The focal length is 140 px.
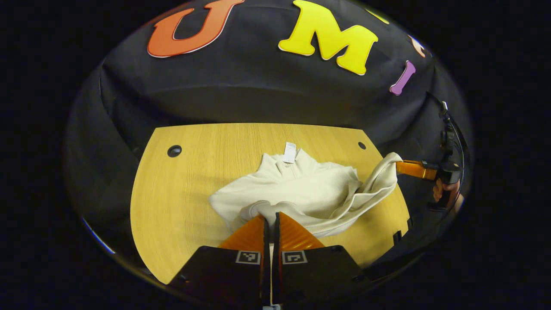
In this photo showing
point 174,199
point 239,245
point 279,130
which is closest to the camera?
point 239,245

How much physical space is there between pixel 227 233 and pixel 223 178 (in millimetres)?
175

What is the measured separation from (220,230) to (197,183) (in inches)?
6.46

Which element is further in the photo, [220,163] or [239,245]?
[220,163]

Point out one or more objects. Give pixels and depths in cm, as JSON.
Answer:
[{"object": "wooden table", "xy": [181, 194], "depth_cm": 31.0}, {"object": "cream long-sleeved garment", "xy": [301, 185], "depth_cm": 40.2}]

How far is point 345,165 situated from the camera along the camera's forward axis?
1.680 feet

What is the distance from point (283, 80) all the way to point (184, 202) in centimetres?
52.2

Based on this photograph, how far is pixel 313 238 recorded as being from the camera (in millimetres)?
88

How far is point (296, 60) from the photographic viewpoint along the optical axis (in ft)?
1.064

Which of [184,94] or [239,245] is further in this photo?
[184,94]

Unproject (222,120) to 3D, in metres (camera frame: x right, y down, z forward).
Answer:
(-0.205, -0.169, 0.502)

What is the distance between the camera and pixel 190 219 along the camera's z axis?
27.4 centimetres

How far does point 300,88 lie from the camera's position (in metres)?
0.428

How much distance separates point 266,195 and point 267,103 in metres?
0.357

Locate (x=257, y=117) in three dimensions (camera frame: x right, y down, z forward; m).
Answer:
(-0.066, -0.182, 0.521)

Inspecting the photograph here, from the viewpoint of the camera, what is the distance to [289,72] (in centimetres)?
36.6

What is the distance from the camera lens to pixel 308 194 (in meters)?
0.386

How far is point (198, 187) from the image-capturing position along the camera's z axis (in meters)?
0.340
